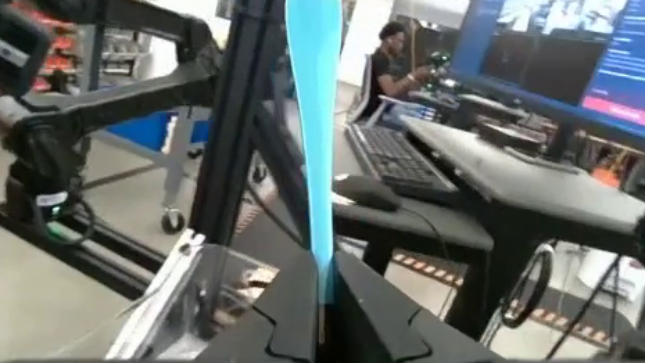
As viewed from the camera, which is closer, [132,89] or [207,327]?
[207,327]

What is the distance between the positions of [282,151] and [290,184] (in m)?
0.028

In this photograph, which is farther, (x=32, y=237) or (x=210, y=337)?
(x=32, y=237)

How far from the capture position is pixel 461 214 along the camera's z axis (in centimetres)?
81.8

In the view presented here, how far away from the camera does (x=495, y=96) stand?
1081 mm

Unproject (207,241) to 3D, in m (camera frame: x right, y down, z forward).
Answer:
(-0.106, 0.055, 0.401)

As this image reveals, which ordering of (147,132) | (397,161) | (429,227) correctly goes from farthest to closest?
(147,132), (397,161), (429,227)

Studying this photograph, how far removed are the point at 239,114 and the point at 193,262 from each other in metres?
0.139

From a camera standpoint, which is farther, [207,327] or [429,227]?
[429,227]

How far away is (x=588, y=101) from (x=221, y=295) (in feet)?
2.398

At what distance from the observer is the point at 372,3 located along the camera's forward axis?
15.979 feet

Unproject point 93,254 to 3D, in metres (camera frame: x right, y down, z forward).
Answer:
(-0.259, 0.082, 0.481)

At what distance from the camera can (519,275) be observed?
780mm

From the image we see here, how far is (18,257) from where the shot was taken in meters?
1.731

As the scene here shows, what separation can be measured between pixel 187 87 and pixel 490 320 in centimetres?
62.8

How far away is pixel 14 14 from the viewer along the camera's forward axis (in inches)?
12.97

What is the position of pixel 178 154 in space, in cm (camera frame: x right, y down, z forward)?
(-75.3, -14.0, 227.5)

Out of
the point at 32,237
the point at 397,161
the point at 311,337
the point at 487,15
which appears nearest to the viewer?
the point at 311,337

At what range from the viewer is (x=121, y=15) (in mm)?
491

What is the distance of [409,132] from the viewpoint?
1220mm

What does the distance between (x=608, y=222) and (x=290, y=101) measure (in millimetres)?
634

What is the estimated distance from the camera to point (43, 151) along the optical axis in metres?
0.451

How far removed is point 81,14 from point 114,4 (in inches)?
1.88
